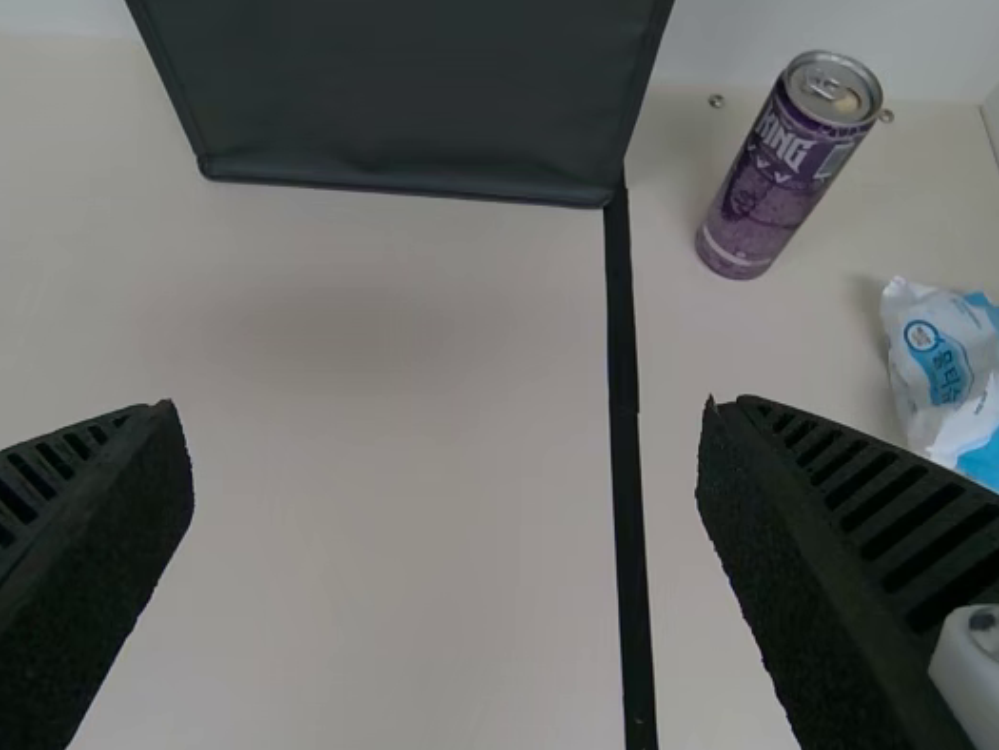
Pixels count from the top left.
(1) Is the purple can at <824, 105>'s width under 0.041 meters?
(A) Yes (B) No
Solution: B
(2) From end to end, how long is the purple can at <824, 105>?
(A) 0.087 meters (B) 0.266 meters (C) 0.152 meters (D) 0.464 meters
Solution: C
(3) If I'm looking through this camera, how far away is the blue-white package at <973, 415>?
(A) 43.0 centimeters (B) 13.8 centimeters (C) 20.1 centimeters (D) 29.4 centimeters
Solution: A
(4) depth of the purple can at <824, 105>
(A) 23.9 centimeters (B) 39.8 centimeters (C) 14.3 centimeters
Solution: B
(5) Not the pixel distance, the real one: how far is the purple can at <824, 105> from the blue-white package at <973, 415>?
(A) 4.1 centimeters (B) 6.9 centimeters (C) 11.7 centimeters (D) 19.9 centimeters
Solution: D
